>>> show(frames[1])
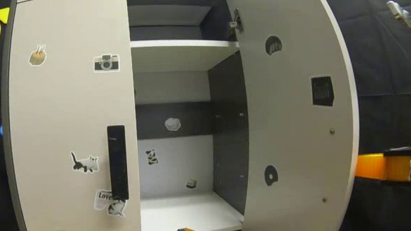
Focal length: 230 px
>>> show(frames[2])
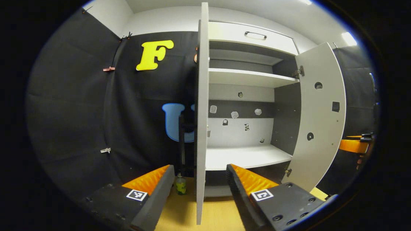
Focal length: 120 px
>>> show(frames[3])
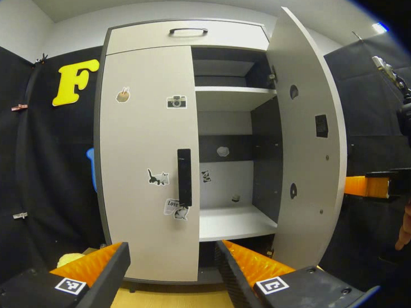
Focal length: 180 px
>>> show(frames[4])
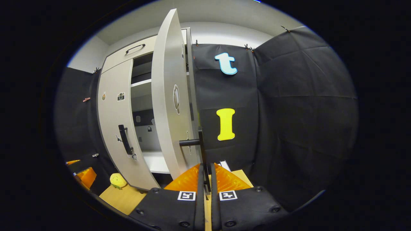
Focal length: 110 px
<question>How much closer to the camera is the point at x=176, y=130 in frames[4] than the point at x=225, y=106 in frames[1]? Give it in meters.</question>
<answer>0.559 m</answer>
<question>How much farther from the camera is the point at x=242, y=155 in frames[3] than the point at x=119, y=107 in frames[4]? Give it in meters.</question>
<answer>0.557 m</answer>
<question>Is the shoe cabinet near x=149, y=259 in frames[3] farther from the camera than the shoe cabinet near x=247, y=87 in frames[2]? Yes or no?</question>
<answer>No</answer>
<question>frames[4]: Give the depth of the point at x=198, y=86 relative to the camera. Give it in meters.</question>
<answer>0.545 m</answer>
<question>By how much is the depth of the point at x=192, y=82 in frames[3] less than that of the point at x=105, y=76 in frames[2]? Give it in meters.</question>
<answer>0.193 m</answer>
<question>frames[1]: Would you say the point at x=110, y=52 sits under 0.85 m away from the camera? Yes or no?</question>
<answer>Yes</answer>
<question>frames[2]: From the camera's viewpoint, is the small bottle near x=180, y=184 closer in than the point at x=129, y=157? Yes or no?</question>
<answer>Yes</answer>
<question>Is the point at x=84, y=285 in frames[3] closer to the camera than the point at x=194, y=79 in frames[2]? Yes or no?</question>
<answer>Yes</answer>
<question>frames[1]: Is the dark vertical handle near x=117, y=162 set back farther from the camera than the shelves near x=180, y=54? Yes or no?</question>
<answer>No</answer>
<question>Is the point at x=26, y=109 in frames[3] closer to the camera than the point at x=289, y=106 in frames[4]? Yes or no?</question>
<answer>No</answer>
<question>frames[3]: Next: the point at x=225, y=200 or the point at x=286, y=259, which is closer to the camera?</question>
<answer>The point at x=286, y=259</answer>
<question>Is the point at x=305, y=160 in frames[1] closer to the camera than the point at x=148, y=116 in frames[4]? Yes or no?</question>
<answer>Yes</answer>
